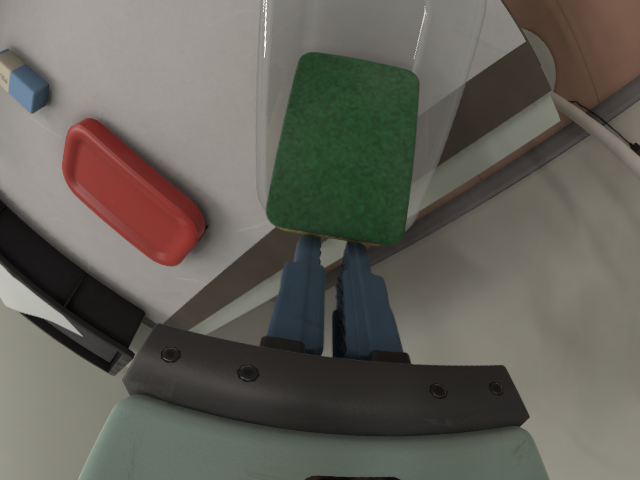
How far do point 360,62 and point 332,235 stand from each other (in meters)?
0.091

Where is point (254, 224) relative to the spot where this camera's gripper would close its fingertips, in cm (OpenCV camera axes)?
(-6.3, -2.5, 10.7)

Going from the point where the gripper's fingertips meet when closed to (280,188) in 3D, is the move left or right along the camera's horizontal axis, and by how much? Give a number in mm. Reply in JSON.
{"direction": "left", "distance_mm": 22}

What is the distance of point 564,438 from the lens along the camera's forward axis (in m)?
0.362

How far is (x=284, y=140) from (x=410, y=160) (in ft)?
0.197

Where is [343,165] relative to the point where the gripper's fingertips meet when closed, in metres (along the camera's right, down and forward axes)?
(0.006, -0.045, -0.022)

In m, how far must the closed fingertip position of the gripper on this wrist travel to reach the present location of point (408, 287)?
0.927

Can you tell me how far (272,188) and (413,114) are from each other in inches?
3.08

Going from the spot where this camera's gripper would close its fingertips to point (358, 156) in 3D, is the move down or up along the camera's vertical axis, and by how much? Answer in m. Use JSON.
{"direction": "up", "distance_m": 0.050}

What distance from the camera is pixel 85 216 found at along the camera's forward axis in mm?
284

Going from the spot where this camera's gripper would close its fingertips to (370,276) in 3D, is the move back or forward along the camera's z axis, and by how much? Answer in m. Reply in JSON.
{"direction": "back", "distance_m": 0.035}

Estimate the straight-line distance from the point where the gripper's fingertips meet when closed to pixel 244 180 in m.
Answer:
0.115

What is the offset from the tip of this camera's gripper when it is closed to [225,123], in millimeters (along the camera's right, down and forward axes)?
(-72, -95, 41)

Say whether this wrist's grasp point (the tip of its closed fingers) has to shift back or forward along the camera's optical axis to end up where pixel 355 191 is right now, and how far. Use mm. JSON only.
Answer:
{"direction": "back", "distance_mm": 22}

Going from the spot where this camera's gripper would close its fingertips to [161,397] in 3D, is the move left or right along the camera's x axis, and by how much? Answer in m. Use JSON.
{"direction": "left", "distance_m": 0.036}

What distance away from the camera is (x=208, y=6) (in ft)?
0.441

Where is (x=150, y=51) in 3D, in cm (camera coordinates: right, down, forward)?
(-12.0, -13.3, 15.5)

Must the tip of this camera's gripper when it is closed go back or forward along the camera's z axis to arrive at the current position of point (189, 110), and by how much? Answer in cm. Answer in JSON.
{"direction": "forward", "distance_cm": 3.5}

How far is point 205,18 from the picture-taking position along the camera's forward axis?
0.460 ft

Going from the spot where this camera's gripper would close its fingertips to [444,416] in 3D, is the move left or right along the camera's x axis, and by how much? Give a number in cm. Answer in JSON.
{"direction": "right", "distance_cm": 2.2}
